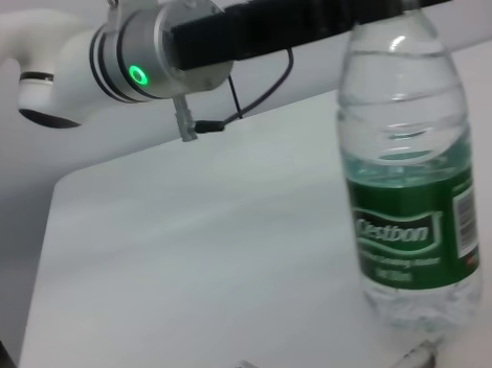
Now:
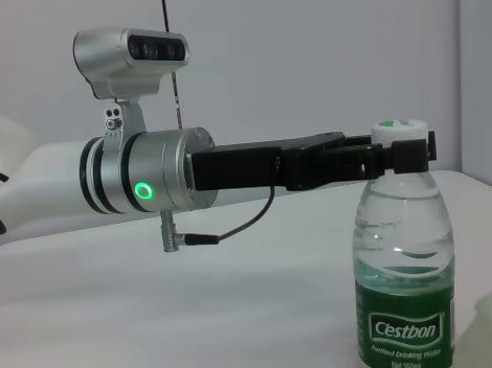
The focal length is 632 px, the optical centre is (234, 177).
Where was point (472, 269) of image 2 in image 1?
out of view
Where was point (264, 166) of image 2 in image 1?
moved
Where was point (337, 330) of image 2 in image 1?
hidden
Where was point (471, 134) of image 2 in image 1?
out of view
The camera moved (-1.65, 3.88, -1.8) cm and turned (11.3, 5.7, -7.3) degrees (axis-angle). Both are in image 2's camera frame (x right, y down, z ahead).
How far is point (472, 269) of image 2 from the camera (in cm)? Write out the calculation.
In image 1: out of view, so can't triangulate
Depth ≈ 56.5 cm
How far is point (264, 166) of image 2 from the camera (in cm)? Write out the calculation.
In image 1: it moved, so can't triangulate
Depth ≈ 40.1 cm
